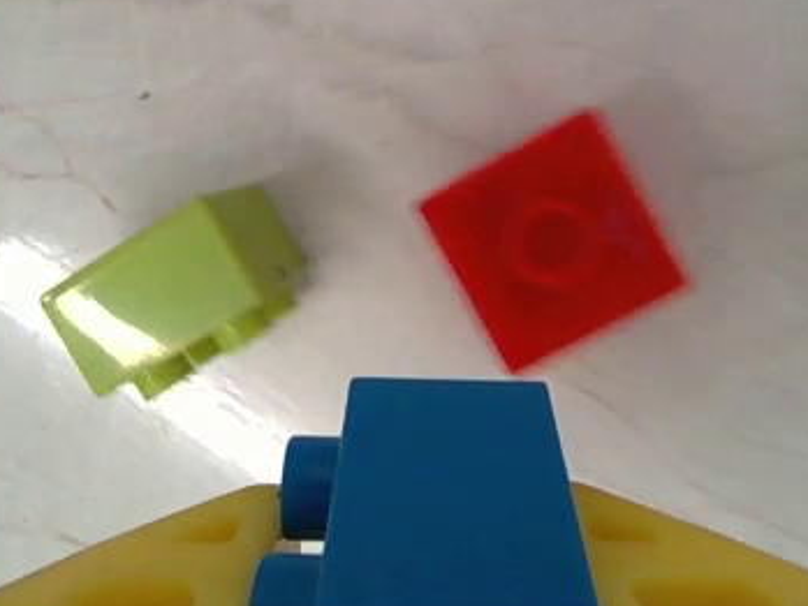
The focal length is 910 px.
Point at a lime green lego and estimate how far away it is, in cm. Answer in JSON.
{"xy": [209, 276], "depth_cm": 14.2}
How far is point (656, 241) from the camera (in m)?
0.145
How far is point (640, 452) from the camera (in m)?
0.166
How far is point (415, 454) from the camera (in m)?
0.078
